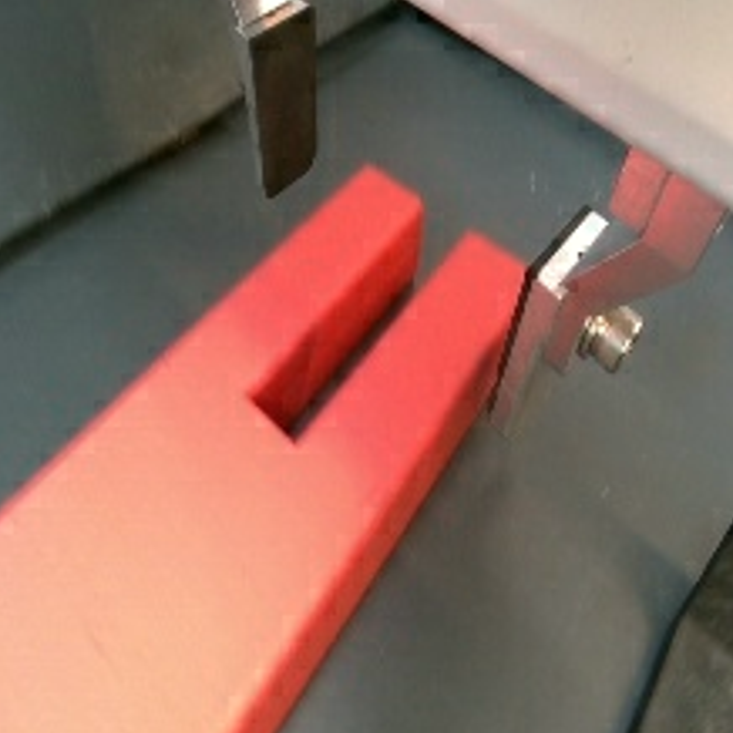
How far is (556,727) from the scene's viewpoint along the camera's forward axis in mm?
114

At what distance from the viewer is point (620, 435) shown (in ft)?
0.502

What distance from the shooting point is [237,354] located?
0.431 ft

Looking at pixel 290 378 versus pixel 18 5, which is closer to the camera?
pixel 290 378

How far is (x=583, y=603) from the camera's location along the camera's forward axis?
0.420ft

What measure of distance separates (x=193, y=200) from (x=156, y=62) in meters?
0.044

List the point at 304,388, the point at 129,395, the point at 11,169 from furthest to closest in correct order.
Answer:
the point at 11,169, the point at 304,388, the point at 129,395

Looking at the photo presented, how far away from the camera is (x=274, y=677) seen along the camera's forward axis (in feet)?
0.315

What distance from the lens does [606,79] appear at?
6.7 centimetres

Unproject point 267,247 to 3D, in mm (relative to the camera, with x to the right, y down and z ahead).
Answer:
(-36, -32, 188)

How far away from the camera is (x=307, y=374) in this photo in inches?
5.73

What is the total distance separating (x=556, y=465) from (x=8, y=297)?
0.178 metres

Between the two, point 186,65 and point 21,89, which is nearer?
point 21,89

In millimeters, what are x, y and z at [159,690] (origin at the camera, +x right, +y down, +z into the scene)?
(-37, 44, 92)

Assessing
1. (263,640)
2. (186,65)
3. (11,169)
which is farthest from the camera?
(186,65)

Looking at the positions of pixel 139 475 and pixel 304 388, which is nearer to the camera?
pixel 139 475

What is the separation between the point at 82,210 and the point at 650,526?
0.665 ft

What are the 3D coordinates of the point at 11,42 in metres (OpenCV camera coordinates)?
(-0.120, -0.083, 0.175)

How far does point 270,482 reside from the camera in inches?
4.48

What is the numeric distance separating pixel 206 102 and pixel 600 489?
18.1 centimetres

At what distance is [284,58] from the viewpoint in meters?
0.147

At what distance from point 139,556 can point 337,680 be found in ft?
0.158

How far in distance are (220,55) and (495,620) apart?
19.2 centimetres
